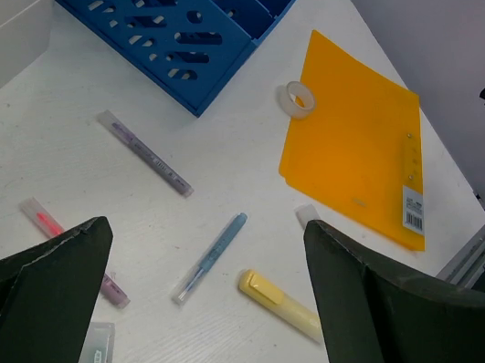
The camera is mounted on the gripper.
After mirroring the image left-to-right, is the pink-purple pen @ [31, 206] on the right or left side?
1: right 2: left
1
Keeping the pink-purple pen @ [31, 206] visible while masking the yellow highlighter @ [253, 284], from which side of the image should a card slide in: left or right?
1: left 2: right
2
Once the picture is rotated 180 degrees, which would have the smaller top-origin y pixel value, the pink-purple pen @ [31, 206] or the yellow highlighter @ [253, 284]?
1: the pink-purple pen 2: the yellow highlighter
2
